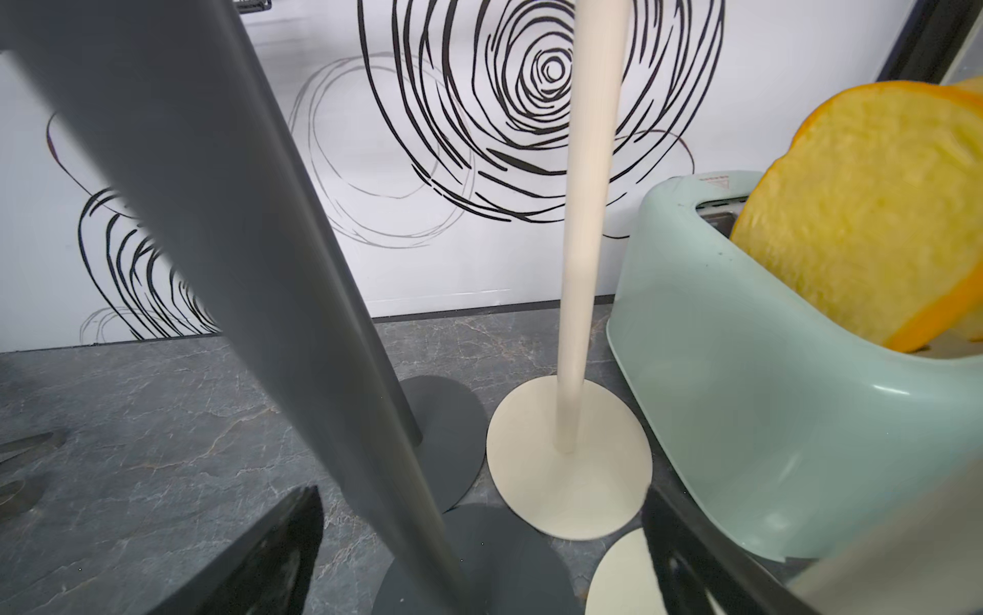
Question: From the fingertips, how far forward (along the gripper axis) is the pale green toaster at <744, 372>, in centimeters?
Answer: 9.3 cm

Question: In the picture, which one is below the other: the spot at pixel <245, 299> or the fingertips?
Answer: The fingertips

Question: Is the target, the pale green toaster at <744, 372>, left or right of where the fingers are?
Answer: Right

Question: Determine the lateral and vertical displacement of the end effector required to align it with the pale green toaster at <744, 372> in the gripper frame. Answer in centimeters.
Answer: Right 14.4 cm and down 2.8 cm

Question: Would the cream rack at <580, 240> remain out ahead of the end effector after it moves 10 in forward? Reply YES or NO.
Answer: NO

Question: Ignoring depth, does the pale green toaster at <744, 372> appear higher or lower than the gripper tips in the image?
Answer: Higher

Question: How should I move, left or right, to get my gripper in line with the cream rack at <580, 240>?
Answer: Right

